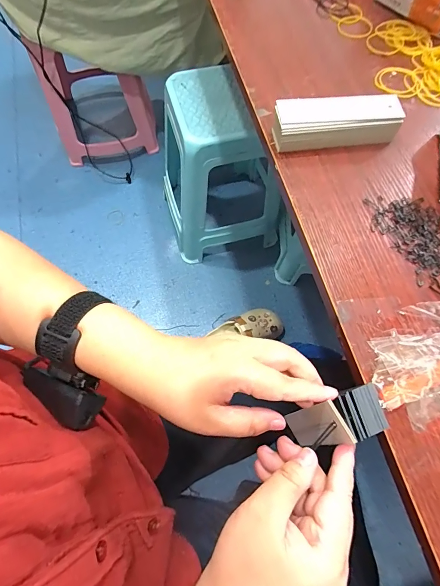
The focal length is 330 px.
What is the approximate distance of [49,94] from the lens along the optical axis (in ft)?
3.359

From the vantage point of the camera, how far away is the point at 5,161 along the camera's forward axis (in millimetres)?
1236

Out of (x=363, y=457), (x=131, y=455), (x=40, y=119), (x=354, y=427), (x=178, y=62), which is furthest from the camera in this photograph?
(x=40, y=119)

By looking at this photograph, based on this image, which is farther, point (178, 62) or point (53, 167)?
point (53, 167)

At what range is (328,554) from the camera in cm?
18.7

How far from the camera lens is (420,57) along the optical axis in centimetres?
41.6

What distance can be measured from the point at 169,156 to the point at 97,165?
379 mm

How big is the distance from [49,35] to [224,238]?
0.692 m

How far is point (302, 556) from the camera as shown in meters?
0.185

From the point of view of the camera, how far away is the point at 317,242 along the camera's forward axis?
0.302 meters

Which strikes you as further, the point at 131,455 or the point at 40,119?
the point at 40,119

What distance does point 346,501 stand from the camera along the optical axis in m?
0.206

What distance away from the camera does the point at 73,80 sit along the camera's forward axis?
4.482 feet

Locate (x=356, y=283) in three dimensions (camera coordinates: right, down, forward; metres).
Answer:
(0.118, -0.008, 0.287)

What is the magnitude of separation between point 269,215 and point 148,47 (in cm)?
57.4

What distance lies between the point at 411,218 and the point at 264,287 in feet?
2.605

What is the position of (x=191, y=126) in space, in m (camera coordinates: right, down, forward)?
(-0.064, -0.372, 0.738)

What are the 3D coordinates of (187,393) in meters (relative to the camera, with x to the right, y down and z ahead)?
(-0.022, 0.069, 0.228)

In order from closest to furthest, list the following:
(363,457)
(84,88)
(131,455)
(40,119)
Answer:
1. (131,455)
2. (363,457)
3. (40,119)
4. (84,88)

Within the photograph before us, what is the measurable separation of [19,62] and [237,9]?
138.2cm

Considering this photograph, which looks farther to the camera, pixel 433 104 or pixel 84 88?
pixel 84 88

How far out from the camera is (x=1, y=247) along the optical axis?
0.282 metres

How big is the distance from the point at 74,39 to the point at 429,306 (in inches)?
42.06
